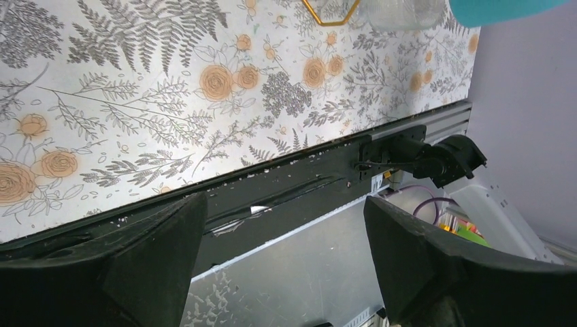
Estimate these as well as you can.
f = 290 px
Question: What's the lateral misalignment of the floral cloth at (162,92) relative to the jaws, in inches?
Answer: 5 in to the left

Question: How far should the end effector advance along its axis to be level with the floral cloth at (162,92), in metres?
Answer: 0.17 m

